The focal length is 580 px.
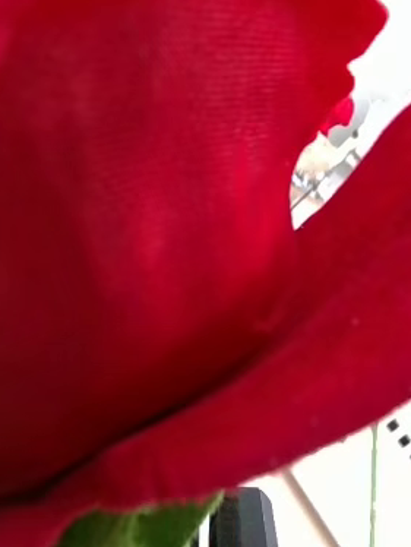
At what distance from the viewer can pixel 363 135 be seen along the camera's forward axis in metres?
3.391

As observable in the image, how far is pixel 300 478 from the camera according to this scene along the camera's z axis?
65.7cm

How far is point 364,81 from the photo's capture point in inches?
127.91

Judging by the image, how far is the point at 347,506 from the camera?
72.0 centimetres

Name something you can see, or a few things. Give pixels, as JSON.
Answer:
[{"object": "bloom", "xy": [122, 187]}]

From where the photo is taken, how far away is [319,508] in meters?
0.649
